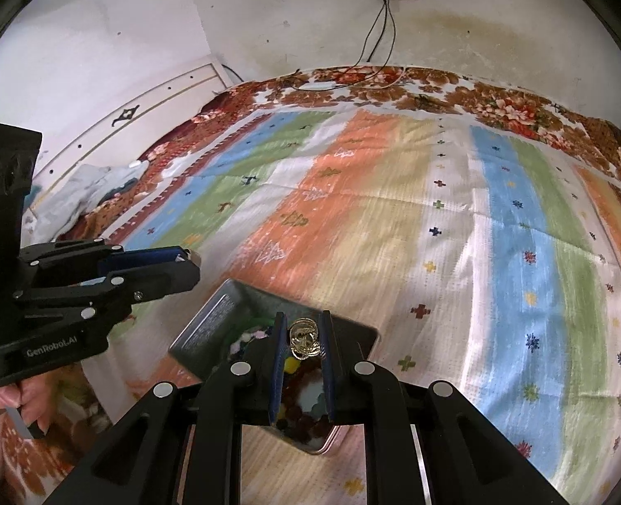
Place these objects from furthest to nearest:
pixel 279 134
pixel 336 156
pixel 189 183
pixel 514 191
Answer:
pixel 279 134, pixel 189 183, pixel 336 156, pixel 514 191

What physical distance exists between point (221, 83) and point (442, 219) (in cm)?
130.1

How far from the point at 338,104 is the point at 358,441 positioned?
839 mm

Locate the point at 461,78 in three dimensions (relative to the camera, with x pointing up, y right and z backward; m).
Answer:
(0.651, 0.561, -0.644)

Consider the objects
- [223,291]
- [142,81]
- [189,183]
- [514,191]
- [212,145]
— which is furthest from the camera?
[142,81]

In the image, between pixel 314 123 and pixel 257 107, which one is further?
pixel 257 107

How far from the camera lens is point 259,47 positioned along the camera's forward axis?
2.998ft

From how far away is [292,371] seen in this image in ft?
0.64

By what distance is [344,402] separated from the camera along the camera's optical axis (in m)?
0.07

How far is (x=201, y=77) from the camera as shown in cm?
96.0

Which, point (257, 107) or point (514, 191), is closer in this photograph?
point (514, 191)

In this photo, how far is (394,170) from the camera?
404mm

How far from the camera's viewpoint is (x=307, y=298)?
26.6cm

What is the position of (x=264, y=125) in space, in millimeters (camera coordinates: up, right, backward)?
(383, -136, -685)

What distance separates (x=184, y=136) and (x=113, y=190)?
1.099 feet

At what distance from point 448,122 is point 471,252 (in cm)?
46.7

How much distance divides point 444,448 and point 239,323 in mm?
223

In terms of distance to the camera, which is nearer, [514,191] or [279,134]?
[514,191]

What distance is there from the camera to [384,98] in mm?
695

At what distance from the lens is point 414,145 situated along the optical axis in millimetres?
462

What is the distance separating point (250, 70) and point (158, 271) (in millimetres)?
1342

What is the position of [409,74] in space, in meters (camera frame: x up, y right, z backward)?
(0.681, 0.377, -0.737)

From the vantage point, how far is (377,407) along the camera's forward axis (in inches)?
2.37
